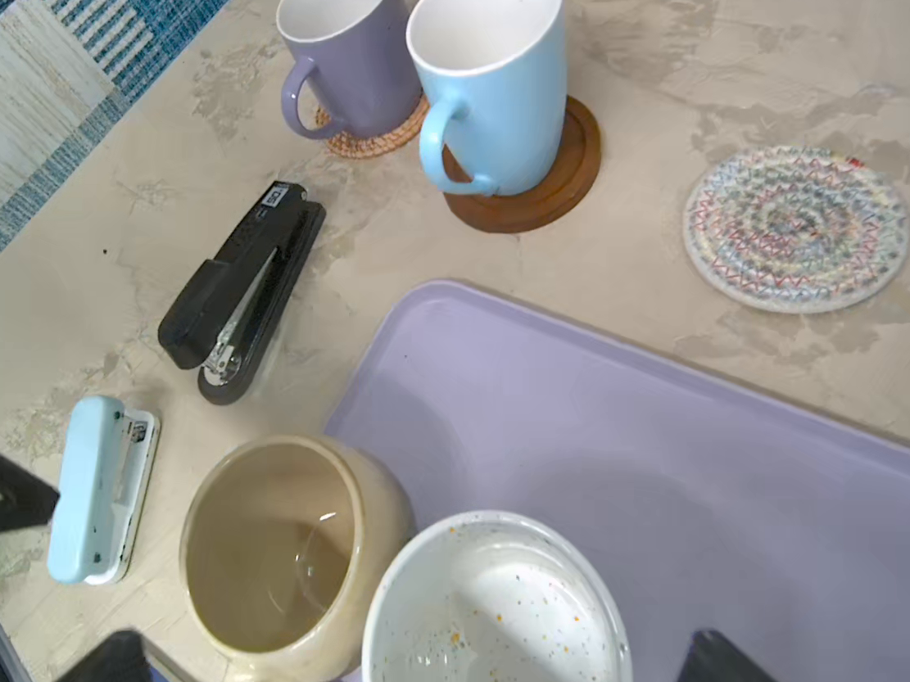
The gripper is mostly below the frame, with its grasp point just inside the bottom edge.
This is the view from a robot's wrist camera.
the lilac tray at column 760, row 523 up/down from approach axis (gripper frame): down: 3.7 inches
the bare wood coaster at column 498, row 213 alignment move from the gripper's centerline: right: 2.3 inches, up: 0.1 inches
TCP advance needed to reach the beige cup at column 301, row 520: 6.6 inches
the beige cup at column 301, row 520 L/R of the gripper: left
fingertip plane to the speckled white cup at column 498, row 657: 4.3 inches
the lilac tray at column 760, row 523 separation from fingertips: 9.0 inches
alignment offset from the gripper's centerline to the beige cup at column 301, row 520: left: 2.3 inches, down: 4.8 inches
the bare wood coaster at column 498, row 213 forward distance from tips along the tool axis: 11.9 inches
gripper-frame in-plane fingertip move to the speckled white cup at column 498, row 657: right: 1.6 inches, down: 5.8 inches
